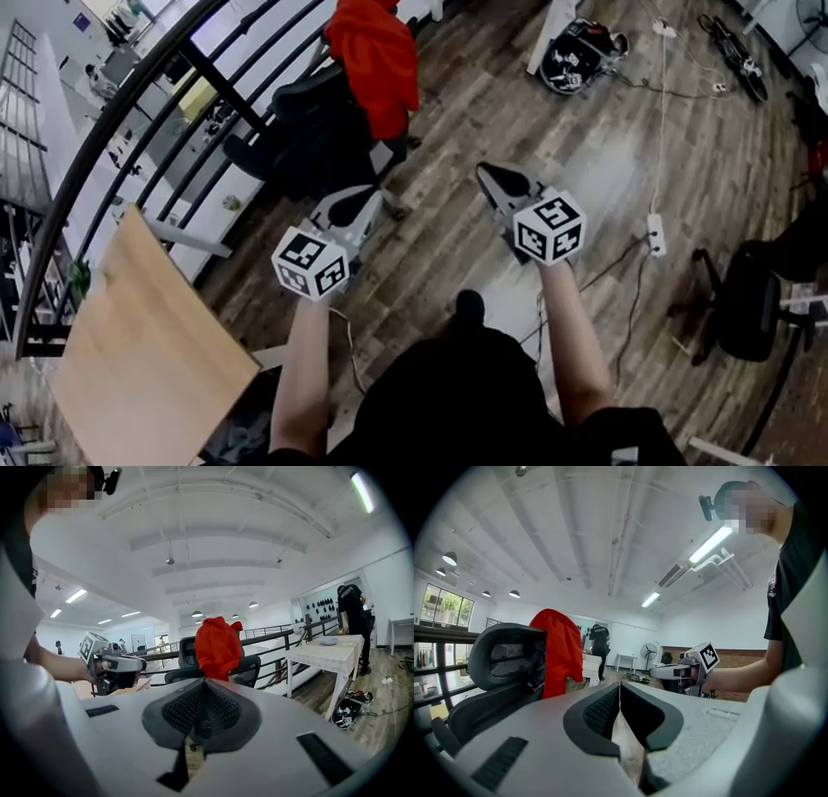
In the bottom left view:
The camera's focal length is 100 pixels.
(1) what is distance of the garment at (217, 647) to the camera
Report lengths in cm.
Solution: 30.8
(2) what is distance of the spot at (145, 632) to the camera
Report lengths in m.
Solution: 5.165
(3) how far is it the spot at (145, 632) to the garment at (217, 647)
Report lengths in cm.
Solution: 603.6
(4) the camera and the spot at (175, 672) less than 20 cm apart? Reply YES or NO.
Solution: NO
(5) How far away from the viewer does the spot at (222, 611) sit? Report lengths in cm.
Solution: 678.5
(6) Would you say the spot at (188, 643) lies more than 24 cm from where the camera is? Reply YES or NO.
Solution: YES
